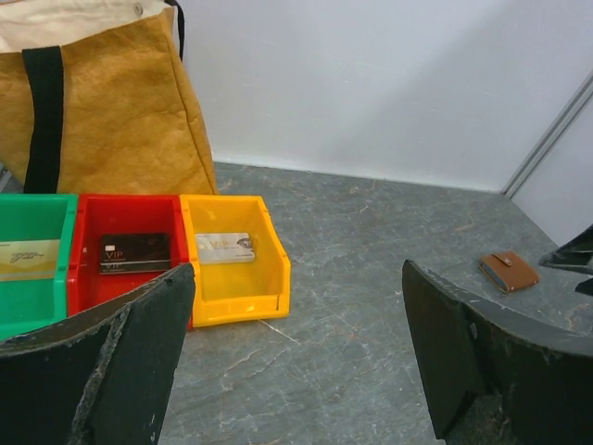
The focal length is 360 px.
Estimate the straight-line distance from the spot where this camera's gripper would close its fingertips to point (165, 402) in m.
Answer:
0.066

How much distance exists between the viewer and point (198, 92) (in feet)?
2.182

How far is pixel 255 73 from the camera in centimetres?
66.7

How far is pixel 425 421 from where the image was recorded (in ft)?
1.419

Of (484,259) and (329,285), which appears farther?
(484,259)

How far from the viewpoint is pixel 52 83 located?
0.365 meters

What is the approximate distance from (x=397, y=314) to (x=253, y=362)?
0.782 ft

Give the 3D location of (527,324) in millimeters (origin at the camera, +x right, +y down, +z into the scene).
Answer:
(52, 23, 84)

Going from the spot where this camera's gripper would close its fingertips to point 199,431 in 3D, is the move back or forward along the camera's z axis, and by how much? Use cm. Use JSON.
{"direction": "forward", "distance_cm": 21.1}

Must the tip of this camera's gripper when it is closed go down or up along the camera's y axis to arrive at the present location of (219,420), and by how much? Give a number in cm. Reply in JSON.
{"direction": "down", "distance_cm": 18.4}

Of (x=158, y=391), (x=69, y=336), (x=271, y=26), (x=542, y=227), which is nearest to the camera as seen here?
(x=69, y=336)

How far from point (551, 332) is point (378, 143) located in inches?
31.05

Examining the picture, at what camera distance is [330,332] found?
1.618ft

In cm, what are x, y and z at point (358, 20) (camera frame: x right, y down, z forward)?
(10.1, -36.5, 64.8)

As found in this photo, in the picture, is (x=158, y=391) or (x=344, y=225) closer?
(x=158, y=391)

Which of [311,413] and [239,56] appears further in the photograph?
[239,56]

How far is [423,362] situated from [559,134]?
3.356 ft

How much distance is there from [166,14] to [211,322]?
14.59 inches

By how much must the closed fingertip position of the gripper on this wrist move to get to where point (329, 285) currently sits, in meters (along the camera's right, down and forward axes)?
(0.044, 0.075, 0.409)

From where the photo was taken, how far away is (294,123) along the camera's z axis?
751mm

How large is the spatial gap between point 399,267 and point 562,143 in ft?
2.023

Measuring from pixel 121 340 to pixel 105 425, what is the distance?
1.8cm

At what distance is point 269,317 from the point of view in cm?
45.4

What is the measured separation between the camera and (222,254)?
0.533m

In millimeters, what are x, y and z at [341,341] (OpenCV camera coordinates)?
(53, 158, 487)

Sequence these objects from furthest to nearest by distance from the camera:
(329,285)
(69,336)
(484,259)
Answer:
(484,259) > (329,285) > (69,336)

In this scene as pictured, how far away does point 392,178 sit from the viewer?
0.890 m
